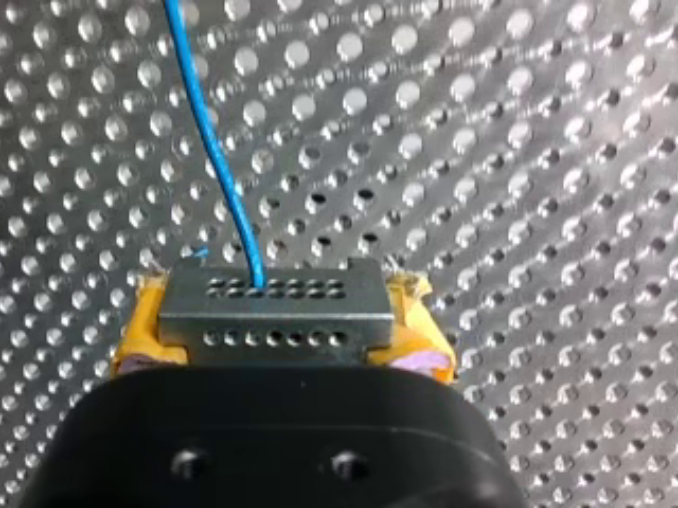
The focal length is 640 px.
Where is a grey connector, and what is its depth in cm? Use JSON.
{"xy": [272, 303], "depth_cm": 11.9}
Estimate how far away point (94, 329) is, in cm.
31.4
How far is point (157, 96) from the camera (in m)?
0.258
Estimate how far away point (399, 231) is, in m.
0.264
